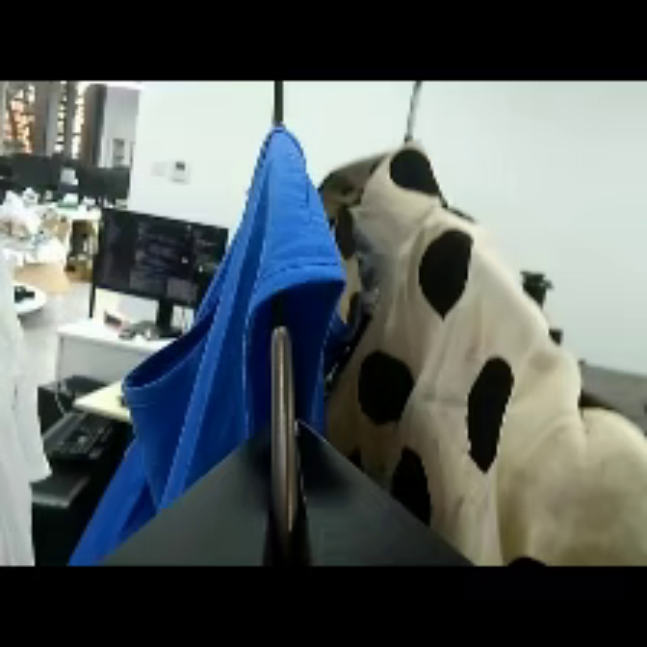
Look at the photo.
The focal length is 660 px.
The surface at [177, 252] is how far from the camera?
2.20 m.
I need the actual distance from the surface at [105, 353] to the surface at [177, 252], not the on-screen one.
0.41 m.
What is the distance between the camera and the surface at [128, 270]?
2.23 m.
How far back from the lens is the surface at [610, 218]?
2.53 m.
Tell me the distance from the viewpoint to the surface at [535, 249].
2.59 m.
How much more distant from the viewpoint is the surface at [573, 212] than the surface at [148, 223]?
0.36 m.
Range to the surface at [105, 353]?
2.09 m.
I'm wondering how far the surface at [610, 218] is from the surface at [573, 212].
0.14 m.
